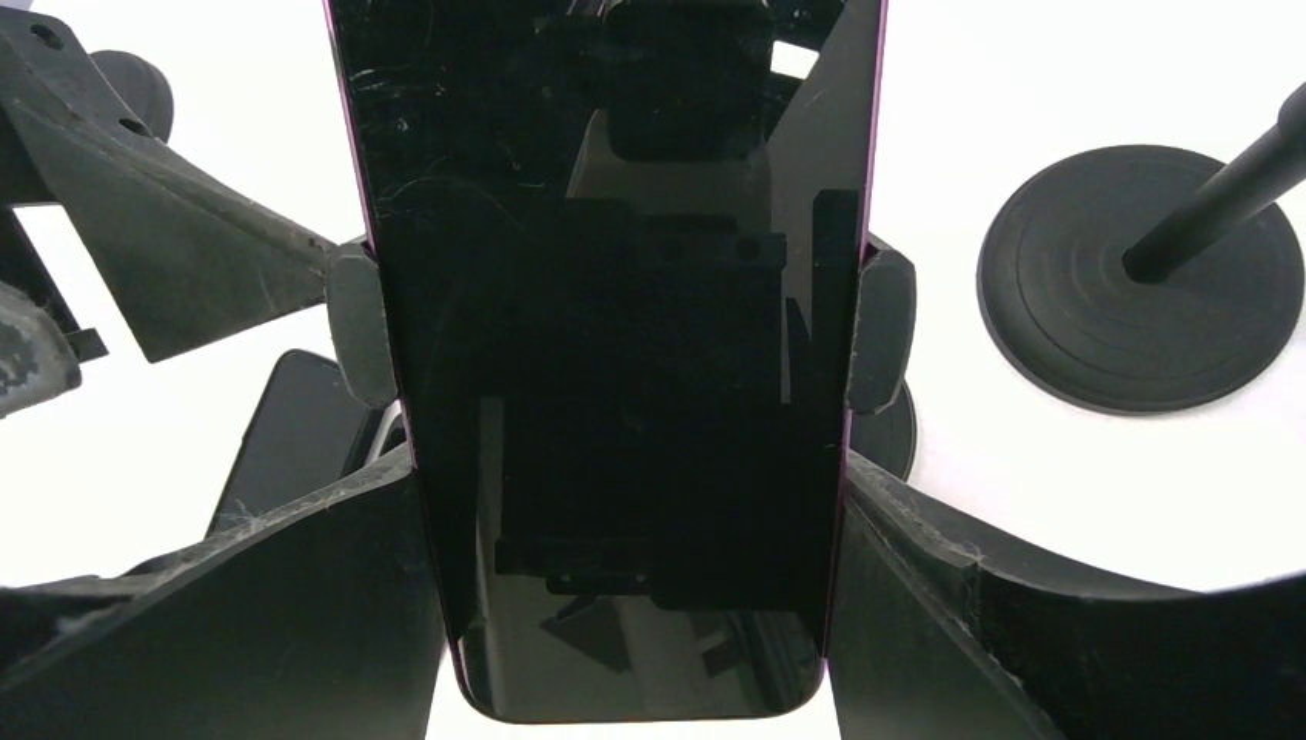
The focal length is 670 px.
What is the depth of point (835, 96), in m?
0.087
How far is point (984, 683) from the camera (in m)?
0.069
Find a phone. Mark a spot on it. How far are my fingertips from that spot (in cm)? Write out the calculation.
Where the fingertips would meet: at (636, 449), depth: about 14.9 cm
Phone: at (613, 145), depth: about 8.9 cm
Ahead = object depth - fingertip depth = 8.9 - 14.9 = -6.0 cm
Right of the fingertips: about -0.2 cm
Down from the fingertips: about -4.8 cm
Distance = sqrt(ahead^2 + right^2 + down^2) = sqrt((-6.0)^2 + (-0.2)^2 + (-4.8)^2) = 7.7 cm
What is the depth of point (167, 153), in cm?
18.1
